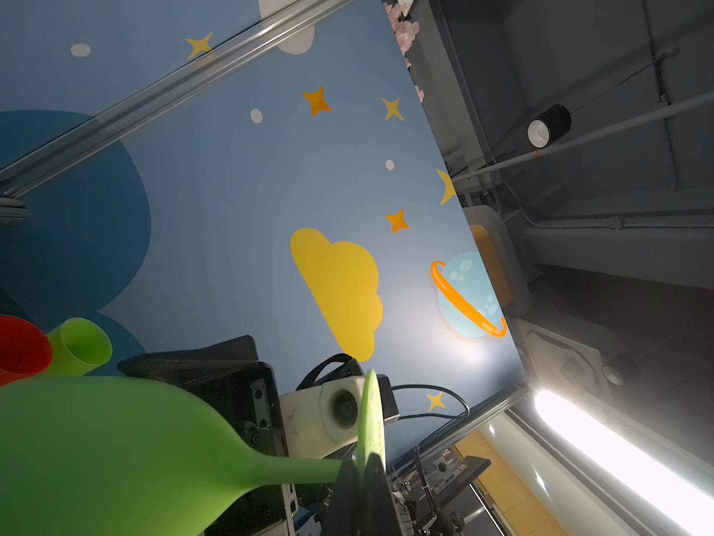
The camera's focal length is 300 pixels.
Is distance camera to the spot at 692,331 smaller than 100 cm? nope
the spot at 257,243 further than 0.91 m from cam nope
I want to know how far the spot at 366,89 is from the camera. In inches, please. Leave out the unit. 27.4
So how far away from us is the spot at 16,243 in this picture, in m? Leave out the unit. 0.615
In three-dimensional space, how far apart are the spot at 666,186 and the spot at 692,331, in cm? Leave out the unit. 93.4
